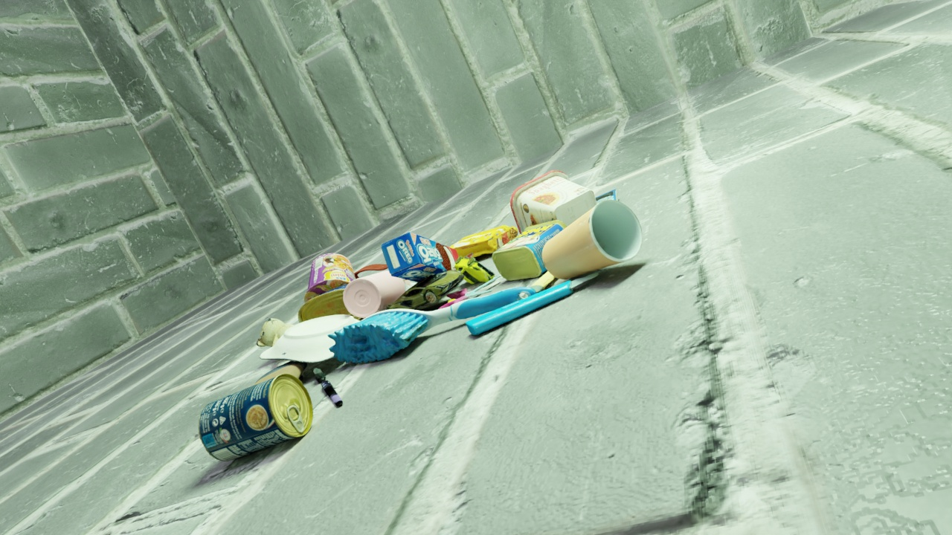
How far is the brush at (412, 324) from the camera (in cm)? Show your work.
Edge pixels: (342, 362), (523, 287)
Physical size across the view ≈ 26.8 cm
Size in the image = √((523 - 342)² + (362 - 287)²) = 196 px
Focal length ≈ 680 px
Distance from the camera = focal length · physical size / size in the image = 680 · 26.8 / 196 = 93.0 cm
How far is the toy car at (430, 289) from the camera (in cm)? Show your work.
Edge pixels: (388, 308), (462, 275)
Physical size across the view ≈ 13.2 cm
Size in the image = √((462 - 388)² + (308 - 275)²) = 81 px
Distance from the camera = focal length · physical size / size in the image = 680 · 13.2 / 81 = 110.8 cm
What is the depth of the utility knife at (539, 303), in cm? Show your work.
Edge pixels: (467, 327), (599, 274)
Physical size across the view ≈ 17.9 cm
Size in the image = √((599 - 467)² + (327 - 274)²) = 142 px
Distance from the camera = focal length · physical size / size in the image = 680 · 17.9 / 142 = 85.7 cm
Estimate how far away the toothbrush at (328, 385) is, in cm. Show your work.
Edge pixels: (314, 368), (340, 407)
Physical size across the view ≈ 6.3 cm
Size in the image = √((340 - 314)² + (407 - 368)²) = 47 px
Distance from the camera = focal length · physical size / size in the image = 680 · 6.3 / 47 = 91.1 cm
